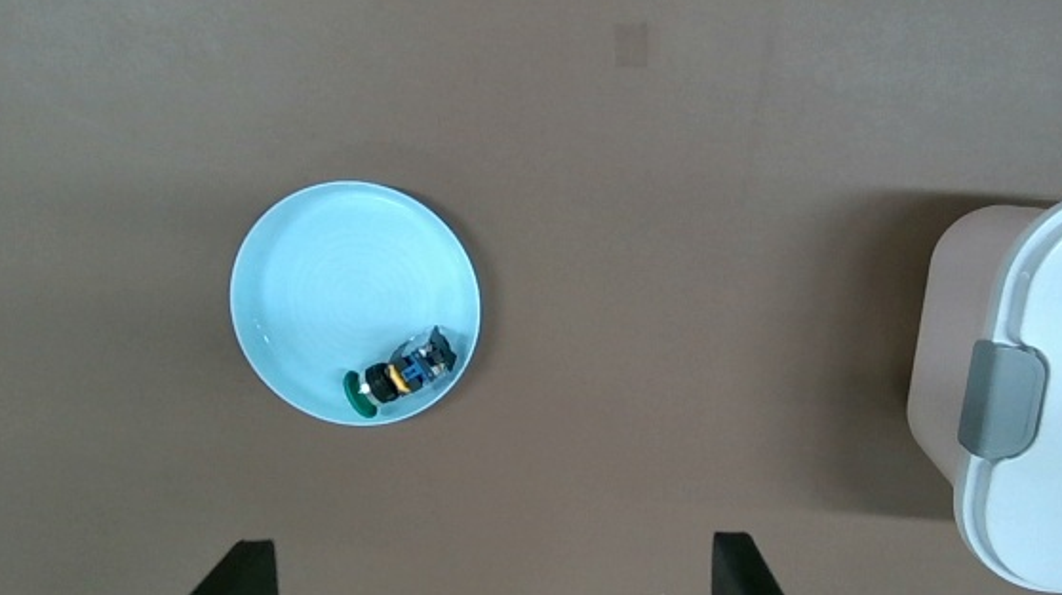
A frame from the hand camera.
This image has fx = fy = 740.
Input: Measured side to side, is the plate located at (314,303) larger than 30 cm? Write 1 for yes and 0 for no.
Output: 0
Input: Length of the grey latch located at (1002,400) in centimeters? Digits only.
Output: 6.4
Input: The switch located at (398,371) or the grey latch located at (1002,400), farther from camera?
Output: switch
